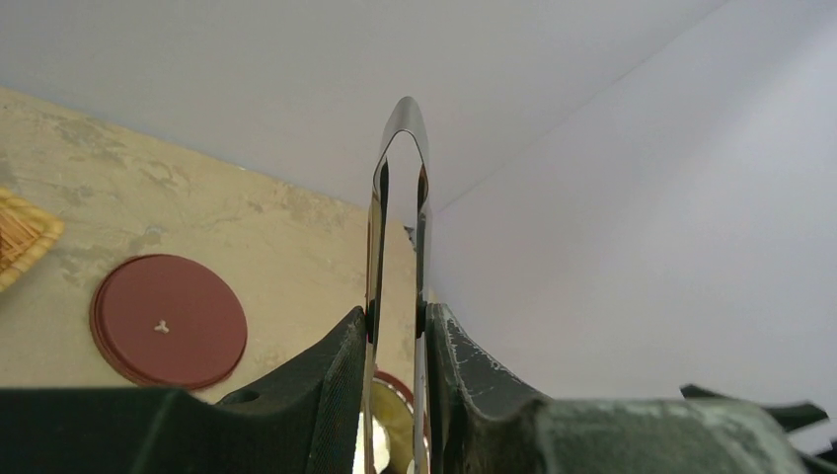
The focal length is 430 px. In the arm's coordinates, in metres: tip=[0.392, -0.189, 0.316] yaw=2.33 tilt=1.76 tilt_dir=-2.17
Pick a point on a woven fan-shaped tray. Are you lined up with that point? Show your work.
Woven fan-shaped tray: pixel (30, 226)
Going straight down, the gripper lands: below the image
Gap right in the image ≈ -0.148 m
Gap up in the image ≈ 0.160 m
Image right, in the arm's axes = (cos(yaw), sin(yaw)) = (cos(2.33), sin(2.33)) = (-0.688, 0.725)
Image up, in the arm's axes = (-sin(yaw), cos(yaw)) = (-0.725, -0.688)
Move = gap right × image right + gap up × image up = -0.148 × (-0.688, 0.725) + 0.160 × (-0.725, -0.688) = (-0.014, -0.217) m
New position = tip + move = (0.392, -0.189) + (-0.014, -0.217) = (0.378, -0.406) m
Distance to move = √((-0.014)² + (-0.217)²) = 0.217 m
Lined up (within 0.02 m)? 0.217 ≥ 0.02, so no
